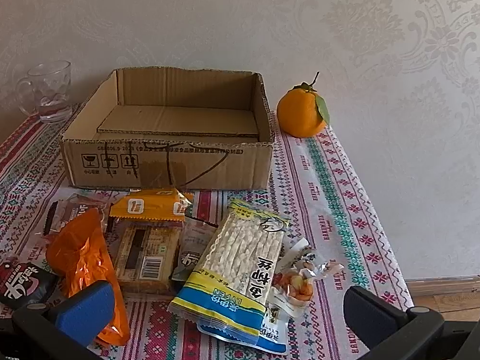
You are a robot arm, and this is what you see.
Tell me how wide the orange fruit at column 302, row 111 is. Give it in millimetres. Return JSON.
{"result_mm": 81}
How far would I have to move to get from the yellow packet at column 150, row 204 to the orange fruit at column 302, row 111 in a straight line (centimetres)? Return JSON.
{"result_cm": 31.1}
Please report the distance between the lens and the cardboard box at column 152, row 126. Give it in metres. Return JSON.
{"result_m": 0.535}
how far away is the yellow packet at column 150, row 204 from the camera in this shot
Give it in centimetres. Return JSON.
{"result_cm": 33.0}
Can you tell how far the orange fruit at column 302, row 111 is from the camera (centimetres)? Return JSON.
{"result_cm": 53.3}
